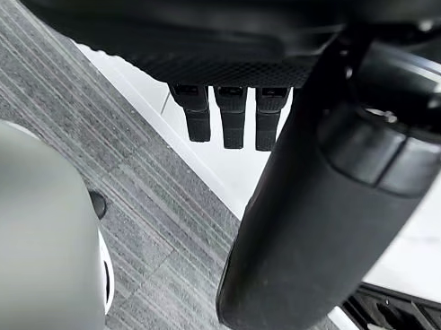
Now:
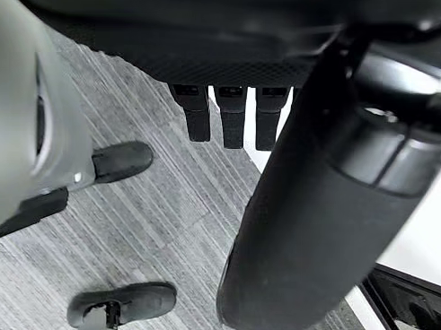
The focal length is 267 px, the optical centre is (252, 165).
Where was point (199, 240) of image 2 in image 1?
[168, 282]
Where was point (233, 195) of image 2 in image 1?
[197, 228]
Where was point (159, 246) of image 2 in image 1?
[125, 296]
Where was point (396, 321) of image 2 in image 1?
[370, 325]
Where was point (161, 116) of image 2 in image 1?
[109, 160]
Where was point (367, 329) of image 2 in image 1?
out of view
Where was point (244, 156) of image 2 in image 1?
[203, 187]
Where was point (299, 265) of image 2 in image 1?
on the gripper
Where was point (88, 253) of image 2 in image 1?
hidden
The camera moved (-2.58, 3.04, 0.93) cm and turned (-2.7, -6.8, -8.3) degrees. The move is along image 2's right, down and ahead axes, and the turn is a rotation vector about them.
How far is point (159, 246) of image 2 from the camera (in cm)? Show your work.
Match in image 1: (125, 296)
Lens distortion: small
Corrected for the turn = (125, 296) rotated by (2.7, 6.8, 8.3) degrees = (149, 259)
Parallax in y = 259 - 246 = 13 px
Pixels from centre = 259 - 165 = 94 px
Depth = (focal length × move down - pixels from centre × move ahead) / parallax = (267 × 3.04 - 94 × 0.93) / 13 = (811.68 - 87.42) / 13 = 724.26 / 13 = 55.7 cm
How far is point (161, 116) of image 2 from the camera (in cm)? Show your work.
Match in image 1: (109, 160)
Lens distortion: small
Corrected for the turn = (109, 160) rotated by (2.7, 6.8, 8.3) degrees = (150, 131)
Parallax in y = 131 - 116 = 15 px
Pixels from centre = 131 - 165 = -34 px
Depth = (focal length × move down - pixels from centre × move ahead) / parallax = (267 × 3.04 - (-34) × 0.93) / 15 = (811.68 - (-31.62)) / 15 = 843.3 / 15 = 56.2 cm
